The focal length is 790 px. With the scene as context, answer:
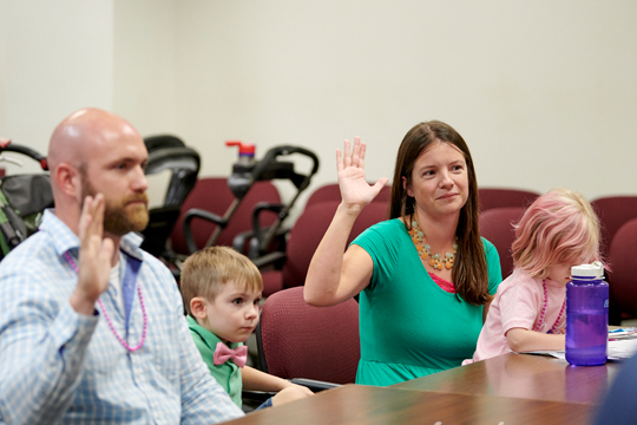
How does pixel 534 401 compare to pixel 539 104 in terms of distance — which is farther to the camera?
pixel 539 104

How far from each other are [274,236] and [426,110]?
129cm

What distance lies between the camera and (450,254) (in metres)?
2.25

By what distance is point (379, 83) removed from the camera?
532 centimetres

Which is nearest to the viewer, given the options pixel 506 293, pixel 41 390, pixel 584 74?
pixel 41 390

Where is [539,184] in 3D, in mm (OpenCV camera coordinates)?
(1331, -167, 4802)

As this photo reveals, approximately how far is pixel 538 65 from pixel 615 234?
4.02ft

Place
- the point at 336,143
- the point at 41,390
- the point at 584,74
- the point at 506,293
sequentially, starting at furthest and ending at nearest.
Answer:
the point at 336,143 → the point at 584,74 → the point at 506,293 → the point at 41,390

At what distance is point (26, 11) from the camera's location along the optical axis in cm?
518

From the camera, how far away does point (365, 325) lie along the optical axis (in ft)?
7.36

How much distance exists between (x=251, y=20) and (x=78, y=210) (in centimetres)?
462

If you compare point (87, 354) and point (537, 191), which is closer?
point (87, 354)

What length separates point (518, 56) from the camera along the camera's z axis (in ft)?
15.7

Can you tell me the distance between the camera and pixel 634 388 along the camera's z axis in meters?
0.60

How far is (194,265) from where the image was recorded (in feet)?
6.75

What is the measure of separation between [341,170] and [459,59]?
3.16m

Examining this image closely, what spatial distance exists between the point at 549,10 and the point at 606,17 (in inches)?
13.1

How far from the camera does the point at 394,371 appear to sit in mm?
2142

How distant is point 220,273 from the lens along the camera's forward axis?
2.00m

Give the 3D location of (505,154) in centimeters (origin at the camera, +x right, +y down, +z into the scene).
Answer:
(115, -36, 490)

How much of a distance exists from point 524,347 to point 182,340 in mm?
850

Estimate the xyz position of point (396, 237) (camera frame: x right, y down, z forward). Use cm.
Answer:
(22, 7, 220)

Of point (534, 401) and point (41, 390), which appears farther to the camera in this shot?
point (534, 401)
